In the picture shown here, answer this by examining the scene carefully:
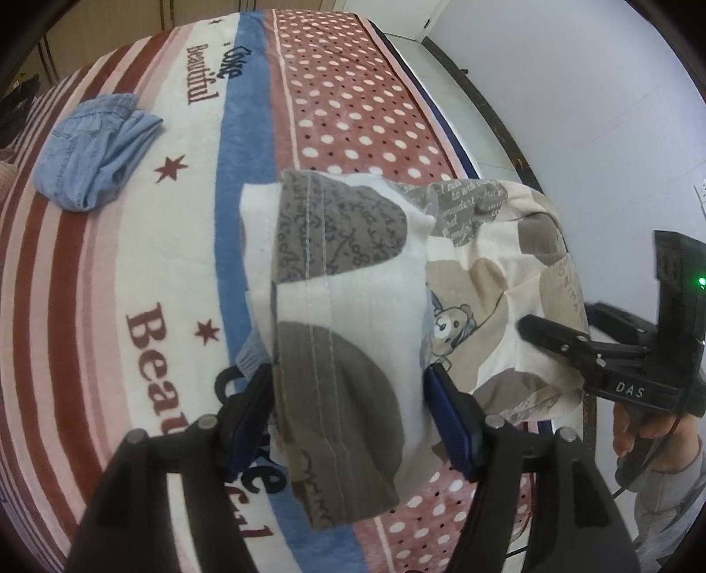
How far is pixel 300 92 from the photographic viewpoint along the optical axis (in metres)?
0.35

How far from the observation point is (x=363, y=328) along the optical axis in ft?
0.29

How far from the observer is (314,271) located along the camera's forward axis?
0.279 feet

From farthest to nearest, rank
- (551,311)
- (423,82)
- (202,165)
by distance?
(423,82), (202,165), (551,311)

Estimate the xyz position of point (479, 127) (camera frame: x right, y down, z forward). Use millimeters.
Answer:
(799, -1070, 1310)

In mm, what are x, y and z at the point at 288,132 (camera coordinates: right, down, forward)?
(-90, -234, 324)

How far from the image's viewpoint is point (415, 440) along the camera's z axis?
3.67 inches

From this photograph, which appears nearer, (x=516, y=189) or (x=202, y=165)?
(x=516, y=189)

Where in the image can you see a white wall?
[596, 88]

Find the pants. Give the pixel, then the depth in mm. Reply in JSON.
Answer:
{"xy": [494, 273], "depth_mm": 155}

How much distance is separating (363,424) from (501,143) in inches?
73.49

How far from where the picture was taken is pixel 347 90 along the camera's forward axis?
37.7 cm

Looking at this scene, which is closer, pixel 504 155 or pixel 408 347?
pixel 408 347

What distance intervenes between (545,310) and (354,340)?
0.479 feet

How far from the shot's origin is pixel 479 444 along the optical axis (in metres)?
0.06

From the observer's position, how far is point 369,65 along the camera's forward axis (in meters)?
0.41

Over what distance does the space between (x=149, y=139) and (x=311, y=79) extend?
0.29m

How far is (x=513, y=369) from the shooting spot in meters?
0.15

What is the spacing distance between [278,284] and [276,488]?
253 mm
